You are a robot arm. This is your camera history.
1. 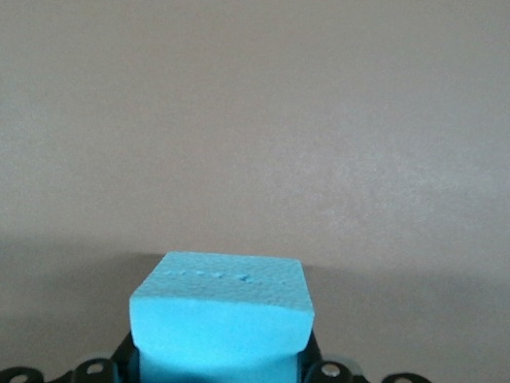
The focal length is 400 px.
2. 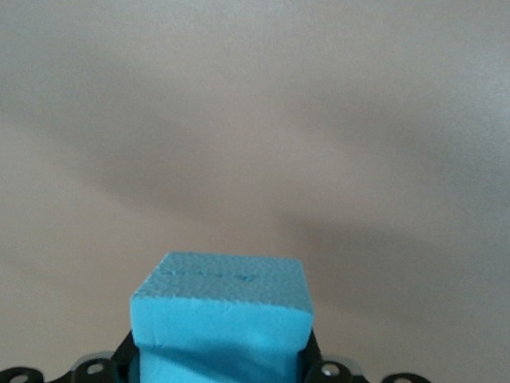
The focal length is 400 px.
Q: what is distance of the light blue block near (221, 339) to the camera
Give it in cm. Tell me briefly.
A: That's 12.1 cm.
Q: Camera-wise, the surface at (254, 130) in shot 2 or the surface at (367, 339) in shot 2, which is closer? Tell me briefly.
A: It looks like the surface at (254, 130) in shot 2 is nearer.
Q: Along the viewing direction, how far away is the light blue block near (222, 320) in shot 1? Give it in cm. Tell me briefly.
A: Its depth is about 12.2 cm.
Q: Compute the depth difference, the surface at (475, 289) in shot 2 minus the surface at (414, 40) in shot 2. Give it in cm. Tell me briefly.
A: That's about 5.4 cm.
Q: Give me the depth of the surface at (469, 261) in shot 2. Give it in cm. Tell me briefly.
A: 29.5 cm, roughly.
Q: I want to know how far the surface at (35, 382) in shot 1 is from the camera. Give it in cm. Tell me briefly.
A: I'd estimate 10.8 cm.
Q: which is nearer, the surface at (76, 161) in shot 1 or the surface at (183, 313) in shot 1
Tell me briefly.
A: Should be the surface at (183, 313) in shot 1.
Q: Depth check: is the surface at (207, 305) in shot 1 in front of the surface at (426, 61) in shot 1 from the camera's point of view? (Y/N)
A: Y.
